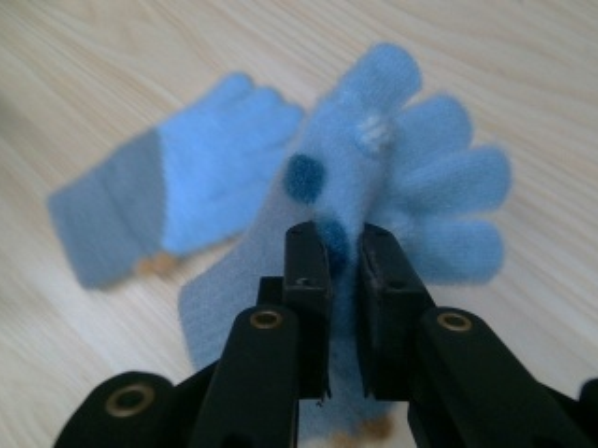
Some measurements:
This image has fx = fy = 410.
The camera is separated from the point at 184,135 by 8.2 inches.
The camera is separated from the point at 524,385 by 2.1 inches.
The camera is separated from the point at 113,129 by 9.0 inches.
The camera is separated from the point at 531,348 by 7.0 inches.
